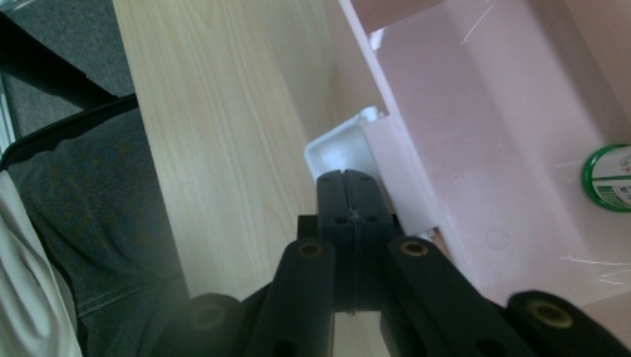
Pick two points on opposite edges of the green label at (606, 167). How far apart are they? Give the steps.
Actual size ≈ 3.6 cm
Edge pixels: (606, 146), (606, 208)
Size in the image = 208 - 146 = 62 px
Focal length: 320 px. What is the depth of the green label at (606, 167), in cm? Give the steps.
Depth = focal length * actual size / size in the image = 320 * 3.6 / 62 = 18.6 cm
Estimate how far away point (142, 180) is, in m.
0.309
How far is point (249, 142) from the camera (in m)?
0.226
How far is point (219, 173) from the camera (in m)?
0.228
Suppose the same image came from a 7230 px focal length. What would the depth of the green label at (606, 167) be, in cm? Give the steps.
Depth = focal length * actual size / size in the image = 7230 * 3.6 / 62 = 419.8 cm
